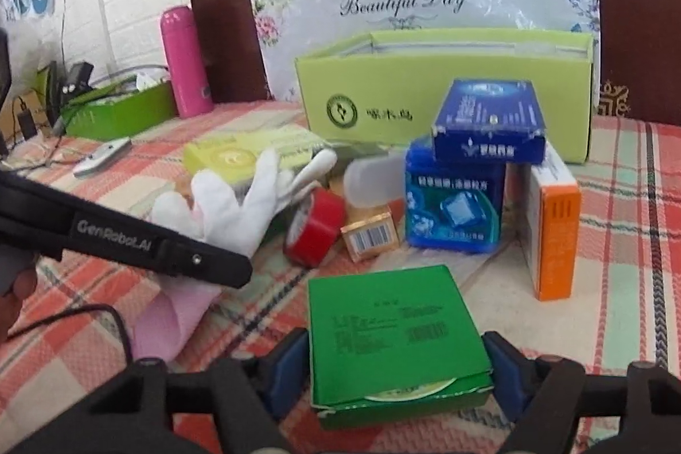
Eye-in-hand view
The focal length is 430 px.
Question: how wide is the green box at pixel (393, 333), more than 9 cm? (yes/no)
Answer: No

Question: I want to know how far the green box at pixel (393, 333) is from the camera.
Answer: 13.2 cm

